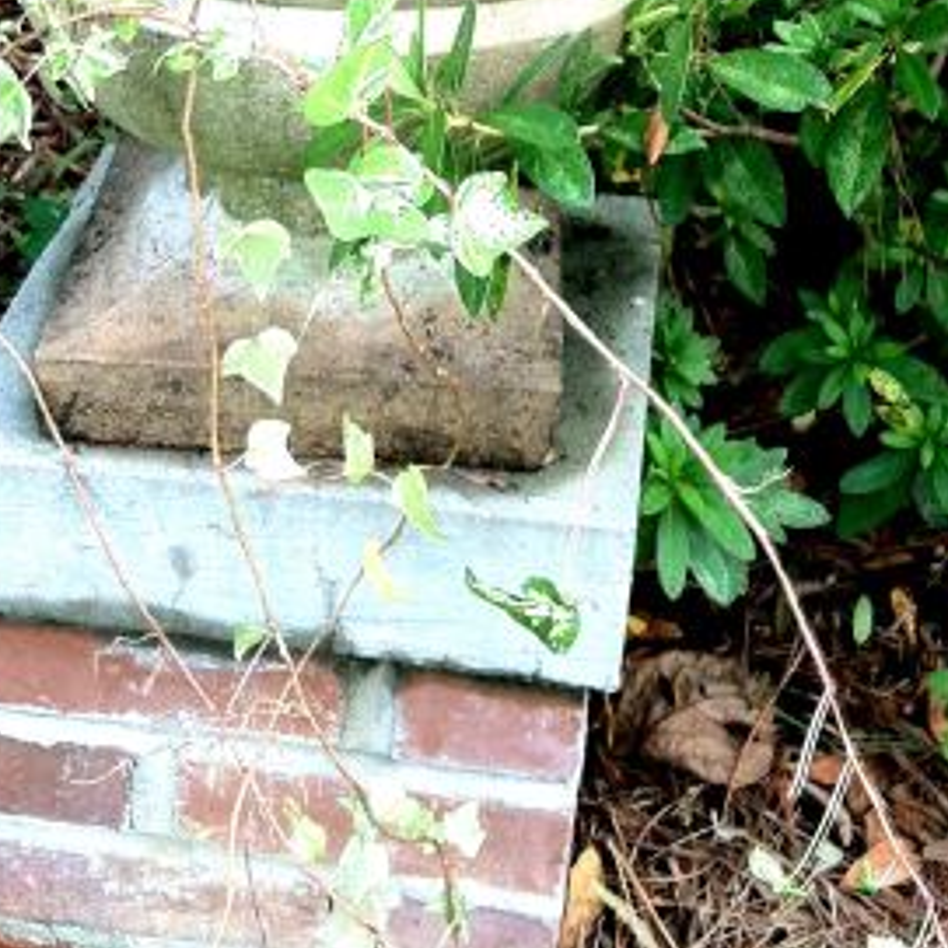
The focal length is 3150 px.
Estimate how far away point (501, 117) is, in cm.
147.5
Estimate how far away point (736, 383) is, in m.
1.993
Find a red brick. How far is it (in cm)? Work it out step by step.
Position in the image: (334, 809)
Opposite edges: (183, 792), (564, 858)
Size in pixels = √((564 - 183)² + (858 - 792)²) = 387 px
Real size ≈ 19.8 cm
Depth = focal length × real size / size in pixels = 3150 × 19.8 / 387 = 161.2 cm
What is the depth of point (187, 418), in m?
1.575
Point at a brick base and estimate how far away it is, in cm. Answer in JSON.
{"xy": [267, 816], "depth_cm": 158.9}
